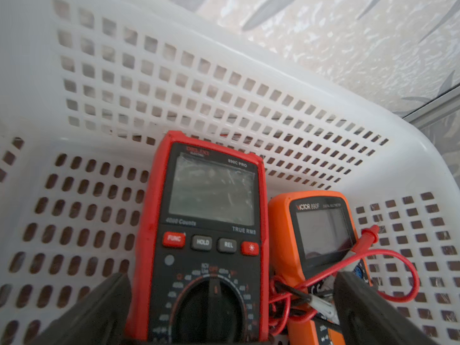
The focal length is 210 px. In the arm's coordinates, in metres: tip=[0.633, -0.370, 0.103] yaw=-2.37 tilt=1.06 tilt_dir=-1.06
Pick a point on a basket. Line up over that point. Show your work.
Basket: pixel (423, 158)
Spot straight below the gripper: (215, 285)
Error right in the picture ≈ 0.175 m
Error up in the picture ≈ 0.094 m
Picture right, in the arm's axes = (cos(yaw), sin(yaw)) = (cos(-2.37), sin(-2.37)) = (-0.717, -0.697)
Picture up, in the arm's axes = (-sin(yaw), cos(yaw)) = (0.697, -0.717)
Move = error right × picture right + error up × picture up = 0.175 × (-0.717, -0.697) + 0.094 × (0.697, -0.717) = (-0.060, -0.189) m
Goal = tip + move = (0.633, -0.370) + (-0.060, -0.189) = (0.573, -0.559) m
Distance to move = √((-0.060)² + (-0.189)²) = 0.198 m
Lined up already (within 0.02 m)? 0.198 ≥ 0.02, so no
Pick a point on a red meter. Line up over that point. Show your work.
Red meter: pixel (208, 204)
Spot straight below the gripper: (215, 285)
Error right in the picture ≈ -0.006 m
Error up in the picture ≈ 0.042 m
Picture right, in the arm's axes = (cos(yaw), sin(yaw)) = (cos(-2.37), sin(-2.37)) = (-0.717, -0.697)
Picture up, in the arm's axes = (-sin(yaw), cos(yaw)) = (0.697, -0.717)
Move = error right × picture right + error up × picture up = -0.006 × (-0.717, -0.697) + 0.042 × (0.697, -0.717) = (0.034, -0.026) m
Goal = tip + move = (0.633, -0.370) + (0.034, -0.026) = (0.667, -0.396) m
Distance to move = √(0.034² + (-0.026)²) = 0.043 m
Lined up already (within 0.02 m)? 0.043 ≥ 0.02, so no
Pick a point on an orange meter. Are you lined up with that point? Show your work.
Orange meter: pixel (320, 230)
Spot straight below the gripper: (215, 285)
Error right in the picture ≈ 0.092 m
Error up in the picture ≈ 0.039 m
Picture right, in the arm's axes = (cos(yaw), sin(yaw)) = (cos(-2.37), sin(-2.37)) = (-0.717, -0.697)
Picture up, in the arm's axes = (-sin(yaw), cos(yaw)) = (0.697, -0.717)
Move = error right × picture right + error up × picture up = 0.092 × (-0.717, -0.697) + 0.039 × (0.697, -0.717) = (-0.039, -0.092) m
Goal = tip + move = (0.633, -0.370) + (-0.039, -0.092) = (0.594, -0.462) m
Distance to move = √((-0.039)² + (-0.092)²) = 0.100 m
Lined up (within 0.02 m)? 0.100 ≥ 0.02, so no
